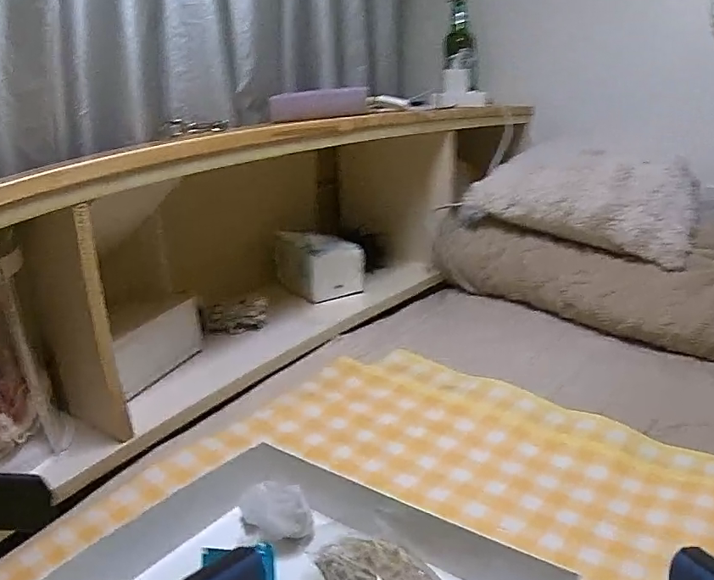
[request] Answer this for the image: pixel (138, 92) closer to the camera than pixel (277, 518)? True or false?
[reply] False
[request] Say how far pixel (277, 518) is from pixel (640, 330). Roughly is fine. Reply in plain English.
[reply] Estimated: 25 inches.
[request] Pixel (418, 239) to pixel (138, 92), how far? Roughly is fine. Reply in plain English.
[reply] Just about 22 inches.
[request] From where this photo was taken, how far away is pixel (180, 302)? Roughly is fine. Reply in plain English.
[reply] I'd estimate 31 inches.
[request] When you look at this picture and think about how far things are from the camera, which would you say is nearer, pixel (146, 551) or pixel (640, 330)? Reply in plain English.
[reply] It looks like pixel (146, 551) is nearer.
